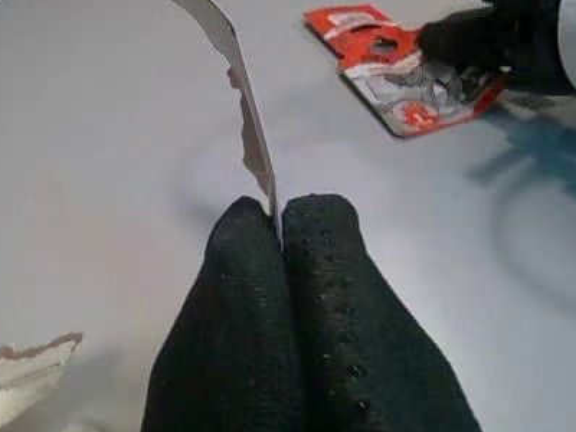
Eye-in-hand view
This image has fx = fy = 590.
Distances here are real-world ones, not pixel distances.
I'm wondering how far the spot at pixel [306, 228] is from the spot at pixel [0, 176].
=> That's roughly 29.4 cm.
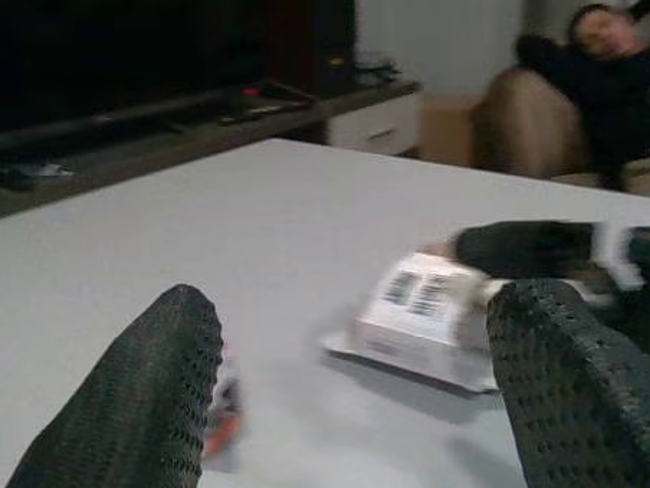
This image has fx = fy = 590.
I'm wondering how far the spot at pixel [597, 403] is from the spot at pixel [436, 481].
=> That's roughly 22.2 cm.
